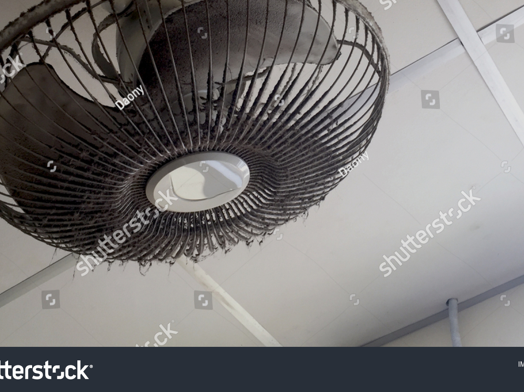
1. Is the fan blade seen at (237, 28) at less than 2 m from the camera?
yes
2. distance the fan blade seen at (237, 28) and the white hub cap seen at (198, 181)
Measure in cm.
approx. 17.7 cm
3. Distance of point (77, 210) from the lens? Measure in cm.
approx. 118.4 cm
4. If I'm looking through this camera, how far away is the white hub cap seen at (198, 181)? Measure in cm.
approx. 119.0 cm
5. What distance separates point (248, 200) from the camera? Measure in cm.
approx. 131.7 cm
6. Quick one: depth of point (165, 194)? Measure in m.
approx. 1.201 m
